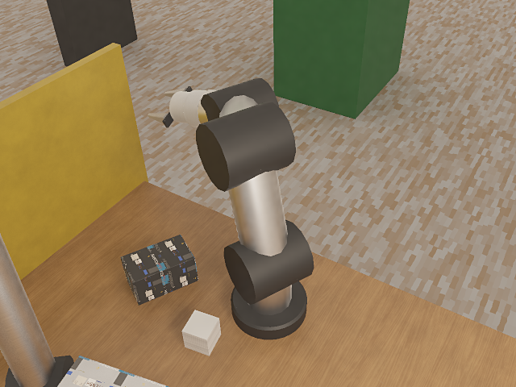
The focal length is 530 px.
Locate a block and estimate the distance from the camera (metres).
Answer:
(201, 332), 0.868 metres

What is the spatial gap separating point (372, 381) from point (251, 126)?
1.482ft

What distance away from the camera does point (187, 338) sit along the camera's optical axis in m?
0.878

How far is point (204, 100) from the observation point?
96.6 centimetres

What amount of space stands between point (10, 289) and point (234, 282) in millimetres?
403

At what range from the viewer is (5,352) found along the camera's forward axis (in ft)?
1.989

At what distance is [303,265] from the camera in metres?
0.848

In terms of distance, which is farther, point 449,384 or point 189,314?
point 189,314

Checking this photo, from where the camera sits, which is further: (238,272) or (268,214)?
(238,272)

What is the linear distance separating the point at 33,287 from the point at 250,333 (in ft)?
1.430

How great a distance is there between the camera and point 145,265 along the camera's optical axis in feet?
3.147

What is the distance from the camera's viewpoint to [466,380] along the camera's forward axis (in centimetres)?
84.2

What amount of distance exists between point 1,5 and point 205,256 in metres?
3.994

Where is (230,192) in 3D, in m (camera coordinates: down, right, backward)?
(-0.002, -0.042, -0.798)

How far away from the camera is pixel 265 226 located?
2.629 ft

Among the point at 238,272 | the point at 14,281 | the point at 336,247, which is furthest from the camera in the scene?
the point at 336,247

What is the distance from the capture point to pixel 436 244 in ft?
6.761

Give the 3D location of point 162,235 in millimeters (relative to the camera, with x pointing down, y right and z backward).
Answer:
(88, -202, -1111)
